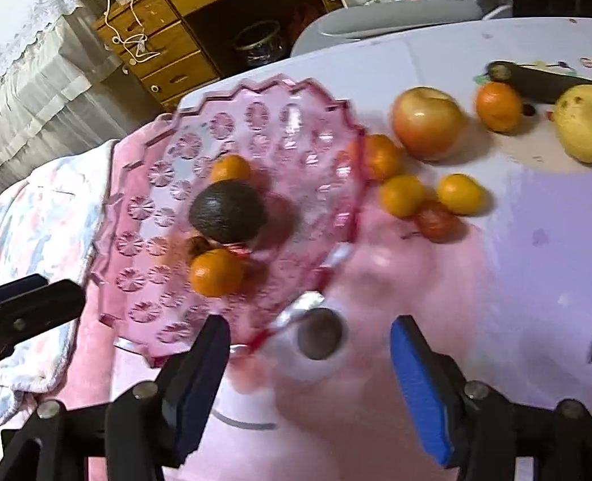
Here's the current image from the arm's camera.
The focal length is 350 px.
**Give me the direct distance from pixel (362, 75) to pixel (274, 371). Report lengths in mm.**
328 mm

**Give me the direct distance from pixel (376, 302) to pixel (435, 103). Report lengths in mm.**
162 mm

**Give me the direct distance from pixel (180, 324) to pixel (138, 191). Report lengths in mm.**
162 mm

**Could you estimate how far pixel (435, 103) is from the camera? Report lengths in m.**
0.241 m

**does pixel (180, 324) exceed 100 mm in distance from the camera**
Yes

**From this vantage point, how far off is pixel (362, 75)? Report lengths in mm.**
367 mm

